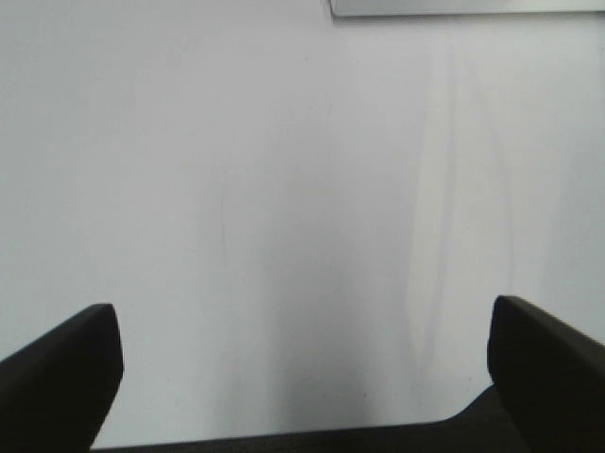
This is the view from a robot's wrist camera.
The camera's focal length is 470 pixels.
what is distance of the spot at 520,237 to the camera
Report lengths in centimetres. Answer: approximately 36.0cm
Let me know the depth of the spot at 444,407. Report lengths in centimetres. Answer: approximately 30.9cm
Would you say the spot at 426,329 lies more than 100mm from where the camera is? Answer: yes
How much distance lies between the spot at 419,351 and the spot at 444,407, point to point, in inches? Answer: approximately 1.5in
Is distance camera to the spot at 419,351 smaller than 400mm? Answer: yes
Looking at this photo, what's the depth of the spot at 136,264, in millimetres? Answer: approximately 339mm
